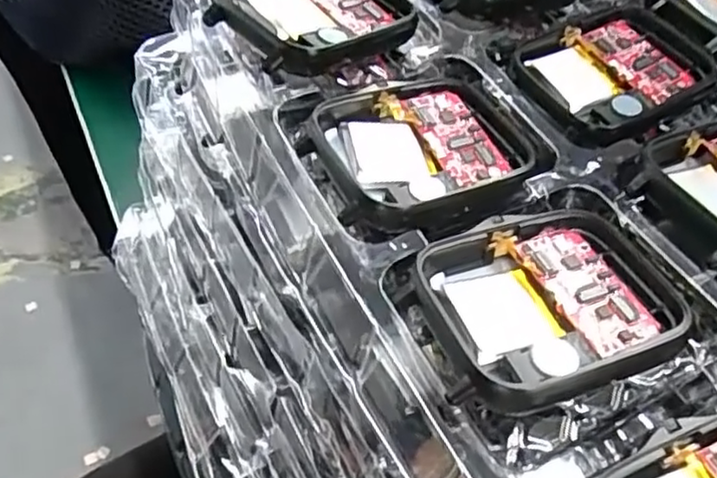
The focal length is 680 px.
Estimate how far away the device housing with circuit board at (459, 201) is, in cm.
15.0
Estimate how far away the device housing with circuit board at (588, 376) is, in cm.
12.5
